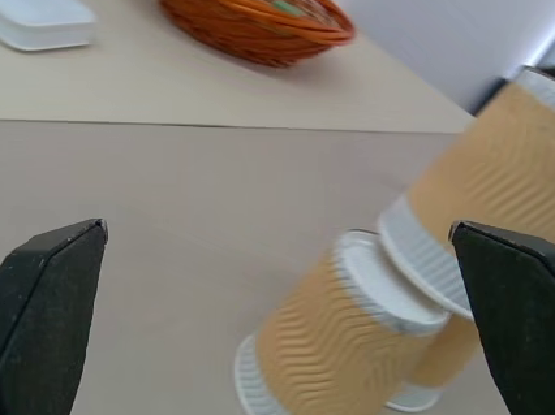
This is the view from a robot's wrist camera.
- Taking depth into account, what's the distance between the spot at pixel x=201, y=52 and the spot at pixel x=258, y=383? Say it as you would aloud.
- thirty-nine centimetres
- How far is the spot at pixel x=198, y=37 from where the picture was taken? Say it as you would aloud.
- fifty-five centimetres
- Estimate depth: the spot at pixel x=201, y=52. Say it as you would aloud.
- fifty-three centimetres
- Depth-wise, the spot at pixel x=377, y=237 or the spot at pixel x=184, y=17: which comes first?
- the spot at pixel x=377, y=237
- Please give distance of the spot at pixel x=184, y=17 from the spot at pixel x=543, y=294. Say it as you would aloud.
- fifty-three centimetres
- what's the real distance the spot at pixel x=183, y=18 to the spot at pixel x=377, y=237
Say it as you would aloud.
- forty-one centimetres
